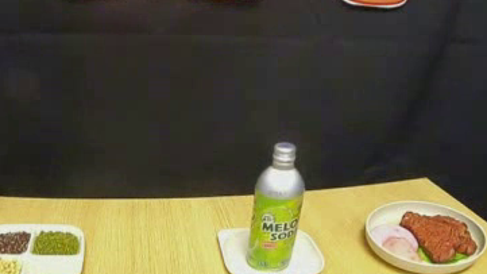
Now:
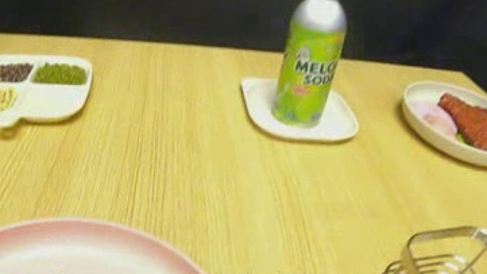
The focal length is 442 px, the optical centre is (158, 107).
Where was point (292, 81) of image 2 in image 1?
[260, 238]
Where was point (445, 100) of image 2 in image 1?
[406, 218]
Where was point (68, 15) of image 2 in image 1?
[54, 167]
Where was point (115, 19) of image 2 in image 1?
[98, 169]
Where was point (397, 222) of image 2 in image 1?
out of view
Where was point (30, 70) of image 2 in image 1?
[28, 240]
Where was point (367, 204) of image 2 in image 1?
out of view
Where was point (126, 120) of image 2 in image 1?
out of view
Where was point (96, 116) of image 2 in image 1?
out of view
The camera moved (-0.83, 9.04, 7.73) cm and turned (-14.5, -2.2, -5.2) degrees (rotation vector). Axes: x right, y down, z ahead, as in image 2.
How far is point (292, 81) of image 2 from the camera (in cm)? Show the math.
In image 1: (260, 238)
Lens distortion: too large to triangulate
Depth ~ 45.5 cm
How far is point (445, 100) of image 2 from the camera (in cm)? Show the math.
In image 1: (406, 218)
Lens distortion: too large to triangulate
Depth ~ 51.3 cm
